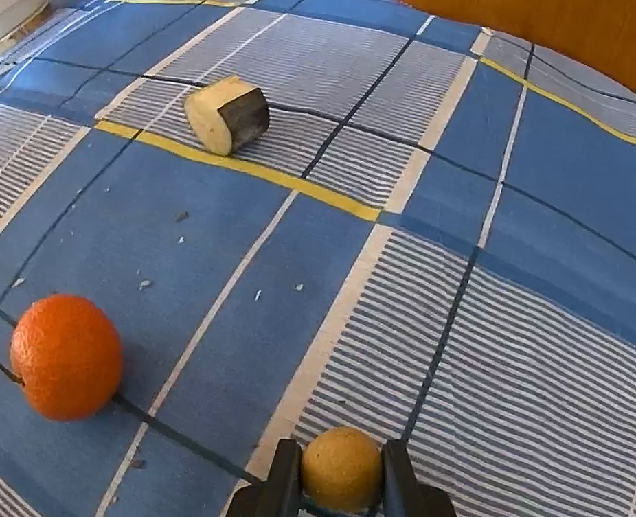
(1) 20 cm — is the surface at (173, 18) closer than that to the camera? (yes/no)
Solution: no
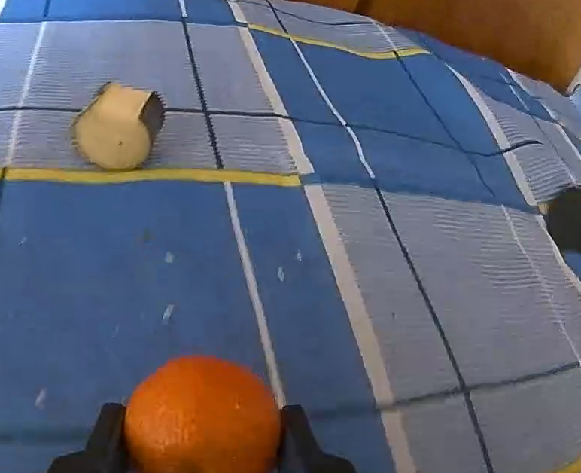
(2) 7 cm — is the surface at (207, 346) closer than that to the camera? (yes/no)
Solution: no
